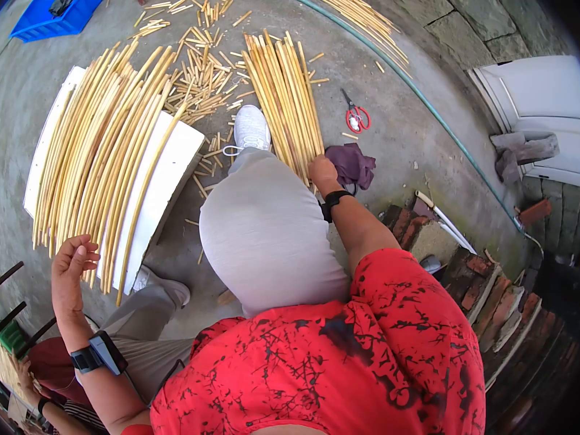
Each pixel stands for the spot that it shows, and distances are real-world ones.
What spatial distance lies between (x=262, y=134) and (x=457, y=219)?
100.2 centimetres

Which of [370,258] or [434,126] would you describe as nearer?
[370,258]

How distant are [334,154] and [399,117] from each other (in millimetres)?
336

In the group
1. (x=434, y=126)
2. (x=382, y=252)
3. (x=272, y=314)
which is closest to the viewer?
(x=272, y=314)

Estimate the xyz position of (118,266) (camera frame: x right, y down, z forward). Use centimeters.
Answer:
(-36.8, 10.9, 36.9)

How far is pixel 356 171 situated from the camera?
0.638 meters

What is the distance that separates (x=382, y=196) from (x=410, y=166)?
181mm

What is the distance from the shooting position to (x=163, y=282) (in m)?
0.578

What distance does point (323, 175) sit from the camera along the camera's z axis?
52.5cm

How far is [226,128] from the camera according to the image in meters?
0.579

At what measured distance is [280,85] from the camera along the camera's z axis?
558mm

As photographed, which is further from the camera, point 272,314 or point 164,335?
point 164,335

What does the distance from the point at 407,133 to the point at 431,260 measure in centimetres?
47.5

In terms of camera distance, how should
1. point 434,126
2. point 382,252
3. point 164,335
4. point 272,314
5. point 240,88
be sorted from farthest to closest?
point 434,126 > point 164,335 > point 240,88 > point 382,252 > point 272,314

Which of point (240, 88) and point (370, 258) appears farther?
point (240, 88)

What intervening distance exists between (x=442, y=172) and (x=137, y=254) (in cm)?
111.7

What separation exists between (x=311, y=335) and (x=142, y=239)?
381mm

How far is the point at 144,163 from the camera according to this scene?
344 millimetres

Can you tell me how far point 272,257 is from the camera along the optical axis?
18.0cm

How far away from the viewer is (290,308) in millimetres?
218

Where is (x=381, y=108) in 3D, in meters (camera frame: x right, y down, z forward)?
(0.335, -0.383, 0.679)

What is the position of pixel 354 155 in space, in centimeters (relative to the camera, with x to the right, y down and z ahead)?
(19.5, -18.5, 63.5)

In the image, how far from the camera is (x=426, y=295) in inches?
6.72
